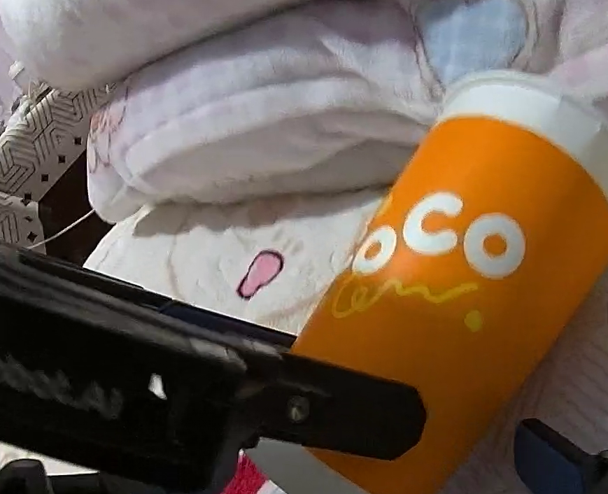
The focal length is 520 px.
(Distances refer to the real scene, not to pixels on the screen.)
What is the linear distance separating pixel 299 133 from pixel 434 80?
0.286ft

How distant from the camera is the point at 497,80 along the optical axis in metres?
0.147

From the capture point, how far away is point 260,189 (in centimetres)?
37.1

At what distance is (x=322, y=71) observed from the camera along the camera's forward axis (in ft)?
0.899

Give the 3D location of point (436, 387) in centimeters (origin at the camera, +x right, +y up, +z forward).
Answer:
(3.3, -3.5, 12.4)

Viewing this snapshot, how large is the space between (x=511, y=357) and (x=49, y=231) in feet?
3.222

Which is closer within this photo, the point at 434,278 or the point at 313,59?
the point at 434,278

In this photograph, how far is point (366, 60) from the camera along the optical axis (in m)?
0.263

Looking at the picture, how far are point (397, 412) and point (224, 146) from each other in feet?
0.785

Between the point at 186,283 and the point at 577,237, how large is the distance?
0.287 meters

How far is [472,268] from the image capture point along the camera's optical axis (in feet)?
0.425

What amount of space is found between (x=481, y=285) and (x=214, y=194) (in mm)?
288

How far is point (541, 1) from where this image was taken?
0.198 metres

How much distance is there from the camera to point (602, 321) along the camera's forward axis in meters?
0.161

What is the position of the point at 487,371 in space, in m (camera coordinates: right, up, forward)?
(0.048, -0.032, 0.128)

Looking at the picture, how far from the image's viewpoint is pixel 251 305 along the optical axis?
0.310 metres

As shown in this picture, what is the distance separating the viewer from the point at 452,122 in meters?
0.154

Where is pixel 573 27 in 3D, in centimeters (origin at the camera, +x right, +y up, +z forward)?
(11.3, 10.0, 19.3)

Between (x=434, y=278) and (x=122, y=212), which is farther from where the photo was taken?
(x=122, y=212)

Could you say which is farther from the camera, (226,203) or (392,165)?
(226,203)

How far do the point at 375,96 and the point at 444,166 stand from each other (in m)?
0.132

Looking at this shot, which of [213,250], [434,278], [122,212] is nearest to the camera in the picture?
[434,278]

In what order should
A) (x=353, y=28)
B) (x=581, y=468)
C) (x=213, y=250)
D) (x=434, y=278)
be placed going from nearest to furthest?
(x=581, y=468) → (x=434, y=278) → (x=353, y=28) → (x=213, y=250)
